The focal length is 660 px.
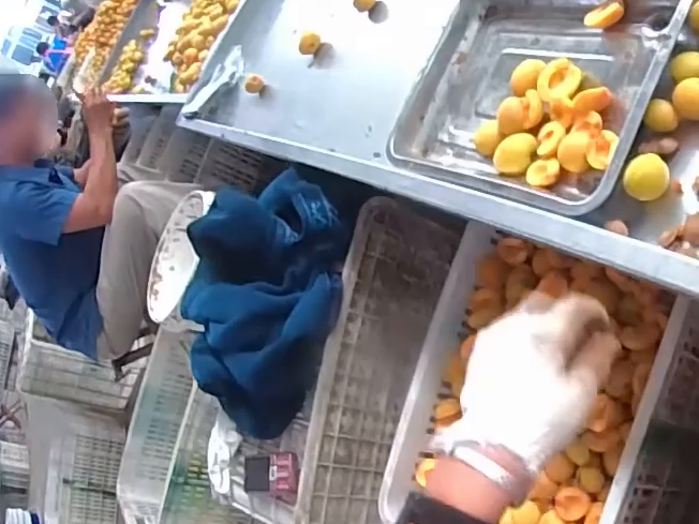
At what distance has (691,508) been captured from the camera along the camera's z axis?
704mm

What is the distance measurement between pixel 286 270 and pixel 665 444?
56.4cm

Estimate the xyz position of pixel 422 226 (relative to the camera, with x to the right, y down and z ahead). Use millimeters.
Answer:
(110, -53, 1007)

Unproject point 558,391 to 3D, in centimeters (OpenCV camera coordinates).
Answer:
(12.4, 7.7, 37.0)

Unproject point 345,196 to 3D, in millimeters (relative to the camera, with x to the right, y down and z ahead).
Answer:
(-8, -92, 944)

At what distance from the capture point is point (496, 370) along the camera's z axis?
39.6cm

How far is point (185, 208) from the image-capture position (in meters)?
1.532

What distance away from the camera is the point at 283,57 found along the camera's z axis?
128.3 centimetres

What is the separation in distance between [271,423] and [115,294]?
91.5cm

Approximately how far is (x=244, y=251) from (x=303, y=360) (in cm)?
19.0

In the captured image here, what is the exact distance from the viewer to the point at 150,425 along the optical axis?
170.1cm

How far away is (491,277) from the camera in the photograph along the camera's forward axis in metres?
0.871

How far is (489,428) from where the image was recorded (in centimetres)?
37.7

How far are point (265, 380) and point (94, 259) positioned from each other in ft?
3.369

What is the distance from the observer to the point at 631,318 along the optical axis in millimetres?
710

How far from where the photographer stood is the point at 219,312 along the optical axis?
939 millimetres
